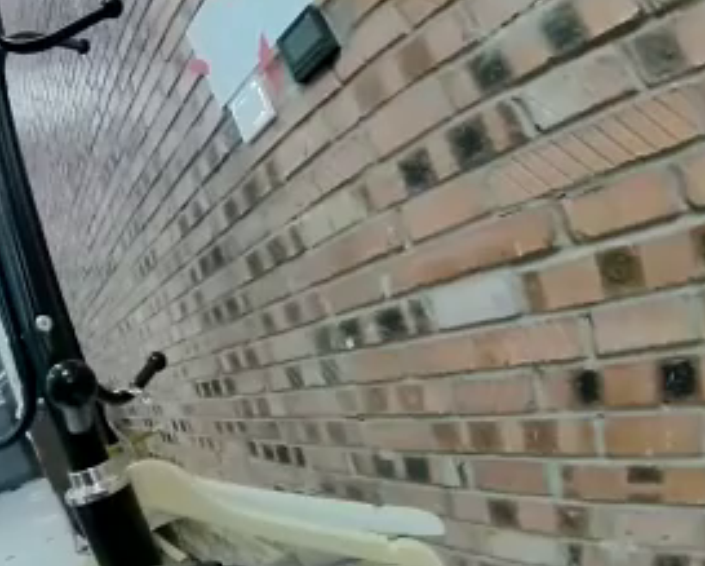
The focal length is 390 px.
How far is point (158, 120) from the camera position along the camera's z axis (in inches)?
33.18

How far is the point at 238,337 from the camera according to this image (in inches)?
32.11

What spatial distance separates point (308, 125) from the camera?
0.588 metres

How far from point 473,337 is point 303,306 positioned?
0.293 m

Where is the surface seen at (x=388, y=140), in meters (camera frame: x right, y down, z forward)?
(0.050, -0.180, 0.516)

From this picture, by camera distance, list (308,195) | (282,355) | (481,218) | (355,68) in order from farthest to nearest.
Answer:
1. (282,355)
2. (308,195)
3. (355,68)
4. (481,218)

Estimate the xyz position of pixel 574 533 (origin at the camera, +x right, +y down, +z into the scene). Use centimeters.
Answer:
(30.1, 28.9, 42.5)

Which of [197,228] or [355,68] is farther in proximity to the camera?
[197,228]

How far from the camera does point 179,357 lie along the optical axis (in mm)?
1034

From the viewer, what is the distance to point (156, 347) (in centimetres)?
113.3

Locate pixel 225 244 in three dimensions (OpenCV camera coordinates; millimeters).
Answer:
(-250, -85, 774)

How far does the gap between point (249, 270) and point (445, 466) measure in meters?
0.490

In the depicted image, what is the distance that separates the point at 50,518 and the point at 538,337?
3.490 m

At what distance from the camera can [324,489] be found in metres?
0.719

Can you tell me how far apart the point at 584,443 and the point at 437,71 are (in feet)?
1.457

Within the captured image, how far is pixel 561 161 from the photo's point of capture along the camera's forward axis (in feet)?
1.318

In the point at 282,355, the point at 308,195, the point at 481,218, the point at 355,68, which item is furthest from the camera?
the point at 282,355

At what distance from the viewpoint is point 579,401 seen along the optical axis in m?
0.420

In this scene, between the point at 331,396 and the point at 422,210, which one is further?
the point at 331,396

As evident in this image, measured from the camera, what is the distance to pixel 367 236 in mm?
564

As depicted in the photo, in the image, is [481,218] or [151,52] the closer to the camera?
[481,218]

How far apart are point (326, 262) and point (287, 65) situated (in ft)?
0.992

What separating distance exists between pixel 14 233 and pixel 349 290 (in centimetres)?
45.9
